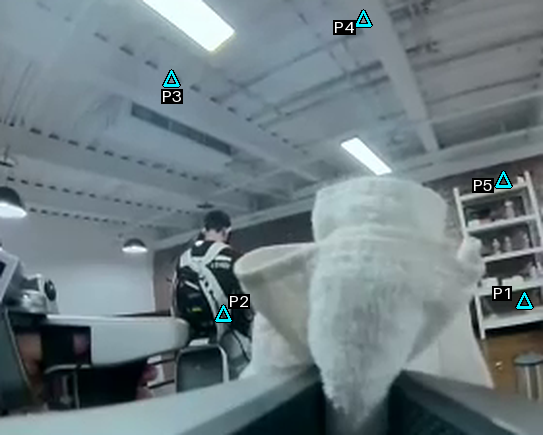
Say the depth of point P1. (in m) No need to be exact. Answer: About 3.0 m
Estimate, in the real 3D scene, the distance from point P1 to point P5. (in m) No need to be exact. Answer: About 1.8 m
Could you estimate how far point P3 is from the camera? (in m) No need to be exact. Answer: About 2.7 m
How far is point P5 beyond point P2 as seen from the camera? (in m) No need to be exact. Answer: About 1.7 m
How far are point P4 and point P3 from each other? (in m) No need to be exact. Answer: About 1.8 m
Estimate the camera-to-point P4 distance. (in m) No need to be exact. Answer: About 1.6 m
